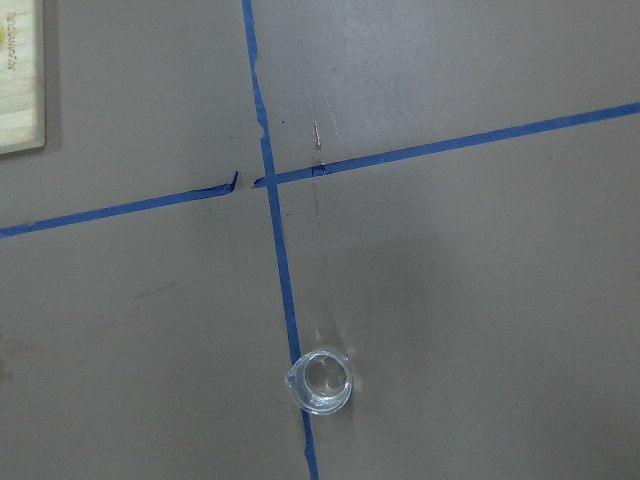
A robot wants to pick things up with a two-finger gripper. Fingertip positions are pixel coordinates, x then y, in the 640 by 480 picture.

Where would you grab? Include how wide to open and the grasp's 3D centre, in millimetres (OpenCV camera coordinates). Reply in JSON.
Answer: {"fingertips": [[330, 383], [361, 398]], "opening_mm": 30, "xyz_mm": [22, 136, 413]}

